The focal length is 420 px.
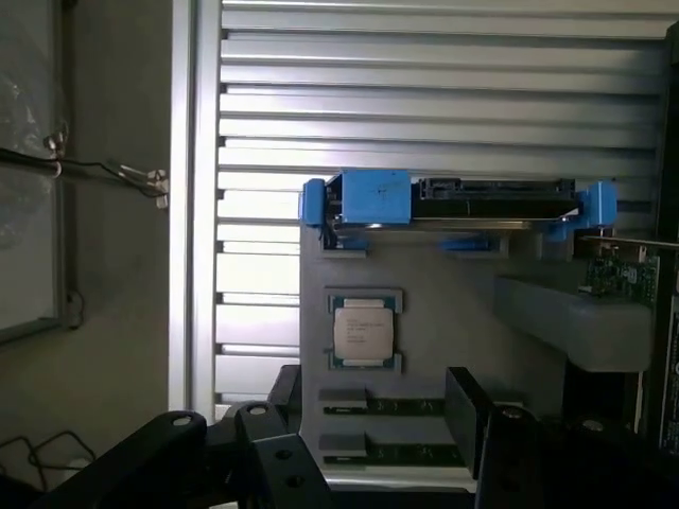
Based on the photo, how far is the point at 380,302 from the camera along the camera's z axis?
0.300 meters

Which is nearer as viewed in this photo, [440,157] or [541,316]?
[541,316]

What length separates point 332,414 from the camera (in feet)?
0.959

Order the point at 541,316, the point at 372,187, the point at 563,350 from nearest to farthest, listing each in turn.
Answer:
the point at 372,187
the point at 563,350
the point at 541,316

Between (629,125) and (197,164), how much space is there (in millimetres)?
327

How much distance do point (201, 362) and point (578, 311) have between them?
261 mm

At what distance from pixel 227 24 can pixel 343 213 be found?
23.8cm

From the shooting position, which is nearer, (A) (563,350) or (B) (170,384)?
(A) (563,350)

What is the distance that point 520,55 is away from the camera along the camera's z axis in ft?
1.013

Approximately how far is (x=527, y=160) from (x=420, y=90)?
96mm

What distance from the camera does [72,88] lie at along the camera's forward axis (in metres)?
1.106

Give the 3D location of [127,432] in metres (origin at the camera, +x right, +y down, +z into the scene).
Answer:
(-0.600, 0.492, 1.178)

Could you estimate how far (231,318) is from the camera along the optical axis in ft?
1.056

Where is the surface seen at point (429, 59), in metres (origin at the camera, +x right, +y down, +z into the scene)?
(0.068, -0.150, 0.311)

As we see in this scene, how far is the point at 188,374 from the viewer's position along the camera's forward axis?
0.329m

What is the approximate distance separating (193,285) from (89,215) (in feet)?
3.319

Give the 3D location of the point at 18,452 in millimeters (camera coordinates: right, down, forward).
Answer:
(-929, 560, 1199)

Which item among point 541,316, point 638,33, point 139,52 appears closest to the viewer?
point 541,316

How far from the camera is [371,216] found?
15.5 cm

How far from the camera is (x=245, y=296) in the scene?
0.323 m

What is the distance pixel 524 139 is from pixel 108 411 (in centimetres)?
128.7

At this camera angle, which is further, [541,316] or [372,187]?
[541,316]

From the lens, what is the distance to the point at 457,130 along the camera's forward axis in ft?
1.026
